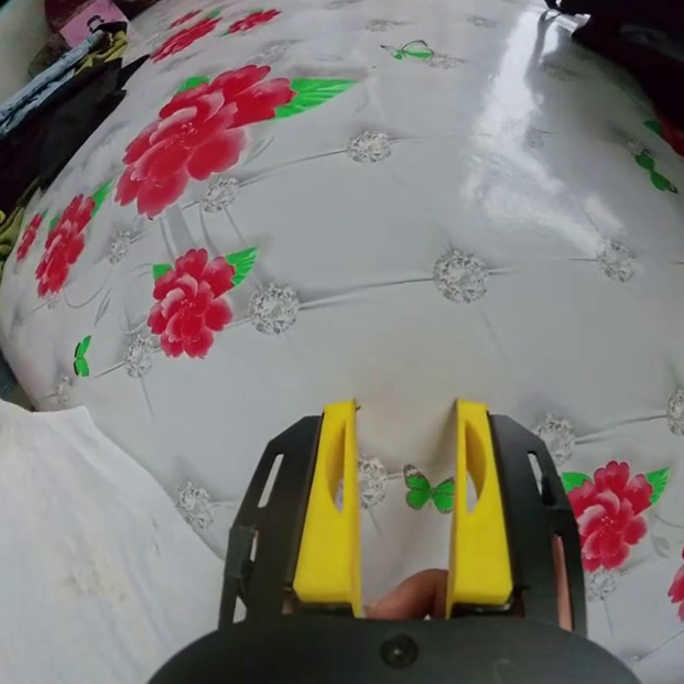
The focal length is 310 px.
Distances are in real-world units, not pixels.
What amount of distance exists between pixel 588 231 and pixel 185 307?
305mm

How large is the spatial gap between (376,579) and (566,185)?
321 millimetres

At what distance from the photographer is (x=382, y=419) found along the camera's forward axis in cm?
18.3

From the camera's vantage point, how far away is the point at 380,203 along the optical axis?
0.21m

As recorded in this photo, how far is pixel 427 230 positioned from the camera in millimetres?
200

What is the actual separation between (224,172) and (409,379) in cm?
23.6

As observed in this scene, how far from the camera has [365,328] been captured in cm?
19.6

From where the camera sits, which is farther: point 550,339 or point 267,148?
point 267,148

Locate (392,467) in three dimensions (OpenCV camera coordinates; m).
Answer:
(0.030, 0.076, 0.176)

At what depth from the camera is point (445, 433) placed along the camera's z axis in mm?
173

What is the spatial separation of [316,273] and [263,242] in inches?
2.01

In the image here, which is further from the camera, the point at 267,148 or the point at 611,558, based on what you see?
the point at 267,148

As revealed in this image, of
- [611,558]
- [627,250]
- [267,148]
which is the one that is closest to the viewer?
[611,558]

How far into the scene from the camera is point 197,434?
21.1 cm

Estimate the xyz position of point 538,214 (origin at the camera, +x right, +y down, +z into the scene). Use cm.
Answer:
(13.2, -9.8, 18.7)

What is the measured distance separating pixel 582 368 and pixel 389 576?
0.622ft

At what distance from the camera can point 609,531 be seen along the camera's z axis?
133 millimetres

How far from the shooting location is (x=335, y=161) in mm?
226

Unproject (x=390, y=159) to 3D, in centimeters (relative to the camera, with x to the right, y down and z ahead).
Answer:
(3.1, -13.9, 21.7)

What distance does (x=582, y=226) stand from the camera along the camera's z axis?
17.9 centimetres

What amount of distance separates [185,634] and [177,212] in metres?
0.38

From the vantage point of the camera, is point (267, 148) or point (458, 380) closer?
point (458, 380)

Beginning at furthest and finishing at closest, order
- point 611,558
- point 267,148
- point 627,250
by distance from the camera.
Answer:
point 267,148
point 627,250
point 611,558
